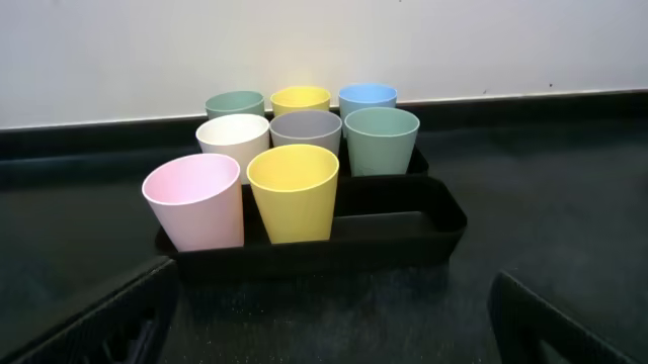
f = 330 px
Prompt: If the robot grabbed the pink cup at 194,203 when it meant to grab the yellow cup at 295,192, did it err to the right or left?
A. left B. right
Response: A

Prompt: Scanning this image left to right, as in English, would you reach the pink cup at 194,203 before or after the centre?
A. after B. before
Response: B

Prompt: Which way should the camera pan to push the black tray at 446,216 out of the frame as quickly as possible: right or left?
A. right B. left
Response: B

